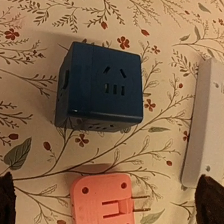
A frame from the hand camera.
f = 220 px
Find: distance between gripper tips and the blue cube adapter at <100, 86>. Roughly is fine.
8 cm
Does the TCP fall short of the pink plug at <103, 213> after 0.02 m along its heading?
yes
